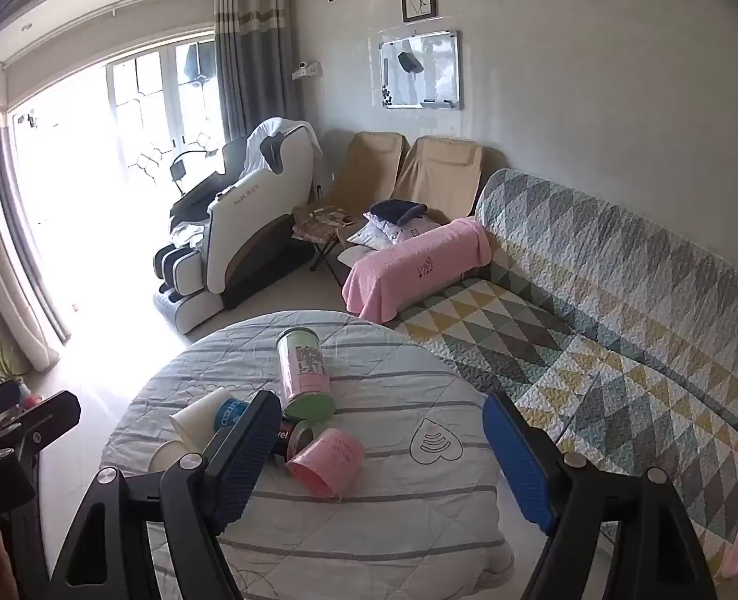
Question: Which is the closer of the two, pixel column 181, row 292 or pixel column 483, row 168?
Answer: Pixel column 483, row 168.

Question: Need to know how much deeper pixel column 377, row 270 is than pixel column 175, row 392.
Answer: About 571mm.

Question: How far into the scene is the pink cup at column 327, row 461, counting from the camera?
Answer: Approximately 291mm.

Question: Is pixel column 433, row 561 or is pixel column 360, row 313 the farther one from the camera?
Answer: That's pixel column 360, row 313.

Question: Distance of pixel column 191, row 138 from the lens?
Answer: Roughly 2188mm.

